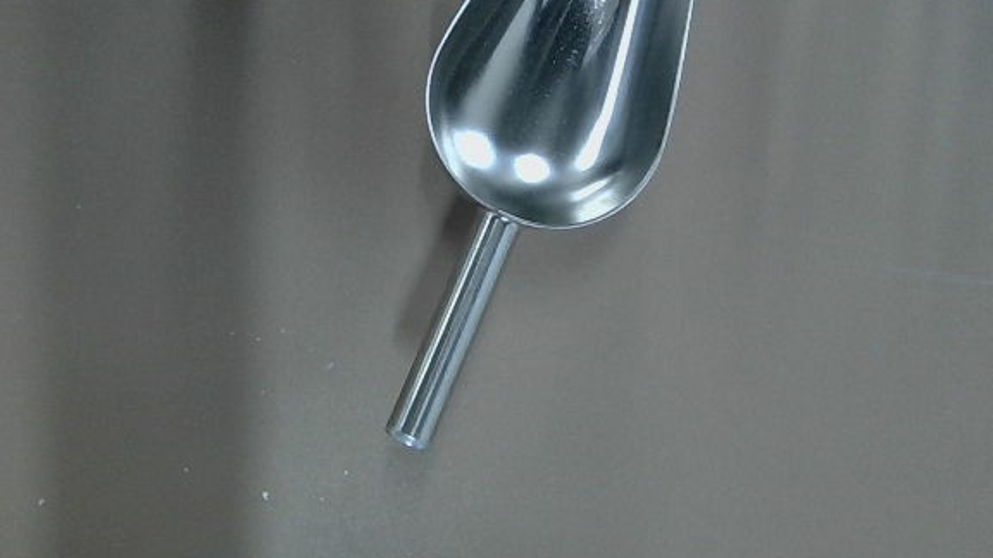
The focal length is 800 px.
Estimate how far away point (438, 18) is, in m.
0.34
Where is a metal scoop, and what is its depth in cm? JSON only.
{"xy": [557, 62], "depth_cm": 32.0}
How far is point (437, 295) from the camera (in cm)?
35.1
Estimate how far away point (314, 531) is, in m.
0.36
